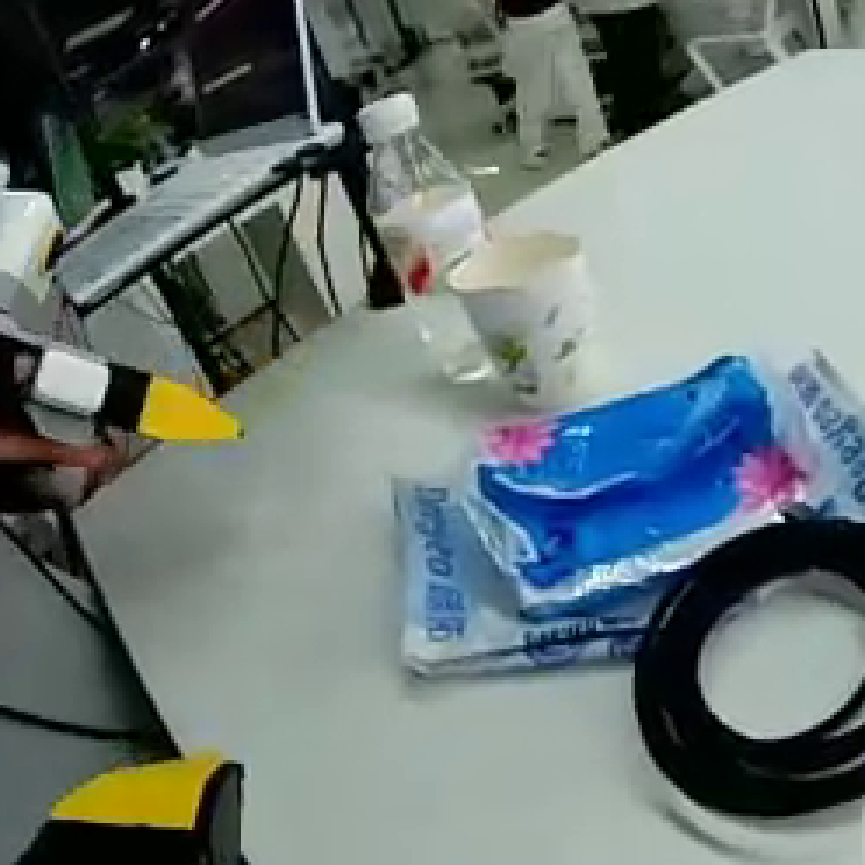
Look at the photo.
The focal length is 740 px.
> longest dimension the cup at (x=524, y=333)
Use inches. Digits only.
3.8
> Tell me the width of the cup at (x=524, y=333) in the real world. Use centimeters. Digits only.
6.1
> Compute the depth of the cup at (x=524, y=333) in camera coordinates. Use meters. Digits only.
0.369
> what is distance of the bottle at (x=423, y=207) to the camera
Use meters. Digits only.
0.389
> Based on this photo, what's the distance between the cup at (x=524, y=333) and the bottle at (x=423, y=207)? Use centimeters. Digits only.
9.4
